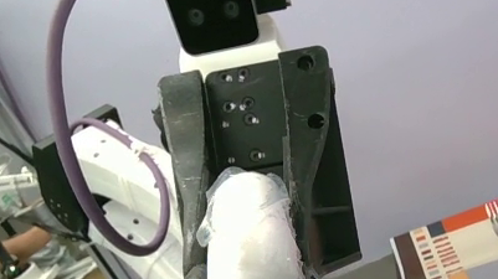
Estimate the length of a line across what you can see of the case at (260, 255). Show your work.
Actual span ≈ 2.4 cm
Opposite edges: (208, 265), (298, 249)
Apparent span = √((298 - 208)² + (265 - 249)²) = 91 px
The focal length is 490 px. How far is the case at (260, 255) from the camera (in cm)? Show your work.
Distance from the camera = focal length · actual span / apparent span = 490 · 2.4 / 91 = 12.9 cm
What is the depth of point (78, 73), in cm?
72.5
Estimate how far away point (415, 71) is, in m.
0.72
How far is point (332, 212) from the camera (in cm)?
21.3
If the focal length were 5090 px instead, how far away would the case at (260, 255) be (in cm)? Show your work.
Distance from the camera = focal length · actual span / apparent span = 5090 · 2.4 / 91 = 134.2 cm
